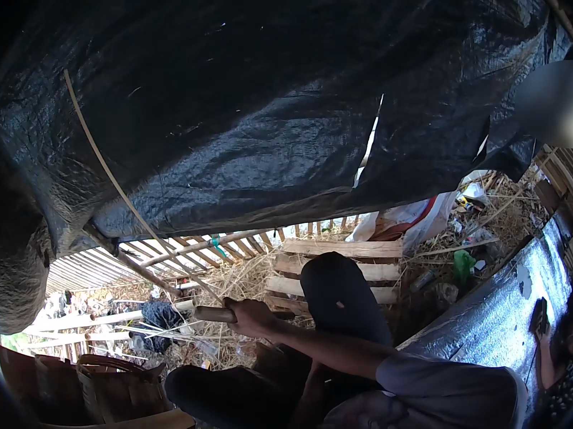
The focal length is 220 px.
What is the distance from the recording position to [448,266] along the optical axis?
1.075 meters

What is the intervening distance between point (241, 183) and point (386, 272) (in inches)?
28.71

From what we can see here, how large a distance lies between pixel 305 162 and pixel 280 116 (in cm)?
11.5

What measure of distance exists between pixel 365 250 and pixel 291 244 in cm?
37.1

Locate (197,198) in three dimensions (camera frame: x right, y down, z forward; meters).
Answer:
(-0.240, -0.042, 0.559)

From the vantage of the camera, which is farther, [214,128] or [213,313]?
[214,128]

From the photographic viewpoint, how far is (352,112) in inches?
15.29

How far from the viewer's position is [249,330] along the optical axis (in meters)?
0.393

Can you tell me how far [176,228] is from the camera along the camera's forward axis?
655 millimetres

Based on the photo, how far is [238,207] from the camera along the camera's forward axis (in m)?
0.563

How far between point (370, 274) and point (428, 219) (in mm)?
438

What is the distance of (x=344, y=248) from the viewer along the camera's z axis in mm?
1033

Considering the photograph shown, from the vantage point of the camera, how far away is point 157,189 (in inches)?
23.27

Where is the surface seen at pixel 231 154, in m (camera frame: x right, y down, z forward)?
(-0.132, -0.143, 0.498)

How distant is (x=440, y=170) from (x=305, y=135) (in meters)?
0.474

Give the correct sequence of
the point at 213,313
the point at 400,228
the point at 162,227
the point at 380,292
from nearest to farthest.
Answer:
the point at 213,313, the point at 162,227, the point at 380,292, the point at 400,228

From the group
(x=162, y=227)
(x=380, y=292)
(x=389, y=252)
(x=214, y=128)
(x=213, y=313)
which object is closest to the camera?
(x=213, y=313)

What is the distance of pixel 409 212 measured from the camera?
95.2 centimetres

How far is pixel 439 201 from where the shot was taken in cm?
89.9

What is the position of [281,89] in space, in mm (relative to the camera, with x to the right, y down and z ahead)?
(-14, -255, 398)

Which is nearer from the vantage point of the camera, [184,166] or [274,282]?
[184,166]

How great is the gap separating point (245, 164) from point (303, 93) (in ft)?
0.675

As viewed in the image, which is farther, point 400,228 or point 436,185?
point 400,228
